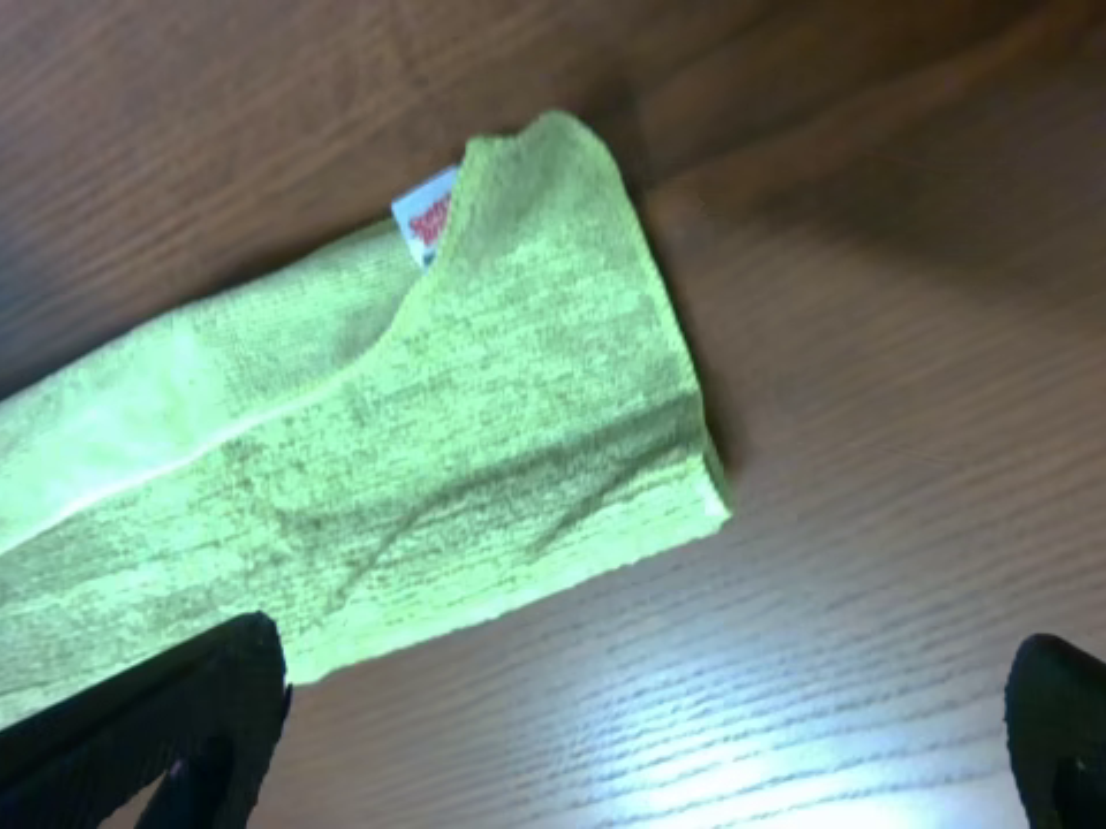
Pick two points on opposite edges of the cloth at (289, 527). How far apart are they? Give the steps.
Real span ≈ 11.8 cm
Edges: (202, 302), (343, 665)
Span in the image = √((343 − 202)² + (665 − 302)²) = 389 px
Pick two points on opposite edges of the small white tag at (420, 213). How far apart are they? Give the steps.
Real span ≈ 1.6 cm
Edges: (391, 208), (446, 219)
Span in the image = √((446 − 391)² + (219 − 208)²) = 56 px
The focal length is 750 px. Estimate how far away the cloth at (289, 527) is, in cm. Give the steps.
Distance = focal length × real span ÷ span in the image = 750 × 11.8 ÷ 389 = 22.8 cm
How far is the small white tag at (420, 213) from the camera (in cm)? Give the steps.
Distance = focal length × real span ÷ span in the image = 750 × 1.6 ÷ 56 = 21.4 cm
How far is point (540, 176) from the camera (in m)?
0.205
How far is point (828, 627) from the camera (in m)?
0.209
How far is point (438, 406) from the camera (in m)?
0.221
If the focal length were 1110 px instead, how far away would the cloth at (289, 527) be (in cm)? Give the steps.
Distance = focal length × real span ÷ span in the image = 1110 × 11.8 ÷ 389 = 33.7 cm
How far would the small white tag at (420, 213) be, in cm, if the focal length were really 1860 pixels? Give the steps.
Distance = focal length × real span ÷ span in the image = 1860 × 1.6 ÷ 56 = 53.1 cm
